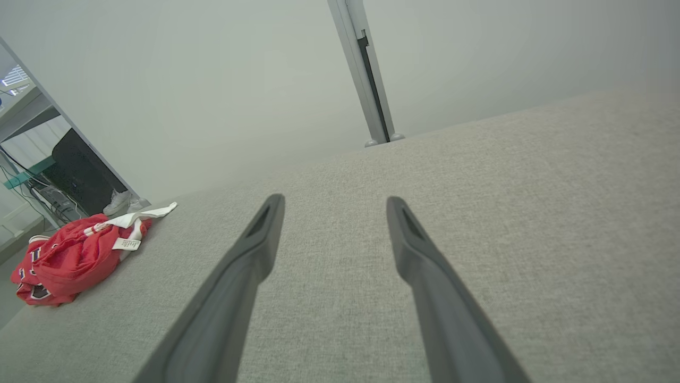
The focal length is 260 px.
i need the depth for the dark box near (x=85, y=175)
A) 159 cm B) 76 cm
A)
the garment near (x=75, y=255) further than 50 cm from cam
A) Yes B) No
B)
Of the spot at pixel (x=386, y=131) and the spot at pixel (x=399, y=188), which is a longer way from the camera?
A) the spot at pixel (x=386, y=131) B) the spot at pixel (x=399, y=188)
A)
From this vantage point, how far off is the spot at pixel (x=212, y=144)?
A) 80 cm B) 32 cm C) 21 cm D) 51 cm
A)
depth from camera for the spot at pixel (x=241, y=259)
A) 7 cm B) 15 cm
A)
Work out which of the spot at pixel (x=508, y=110) and the spot at pixel (x=116, y=276) is closer to the camera.
A) the spot at pixel (x=508, y=110) B) the spot at pixel (x=116, y=276)
B)
Depth estimate for the spot at pixel (x=396, y=119), please.
A) 66 cm B) 43 cm
A)
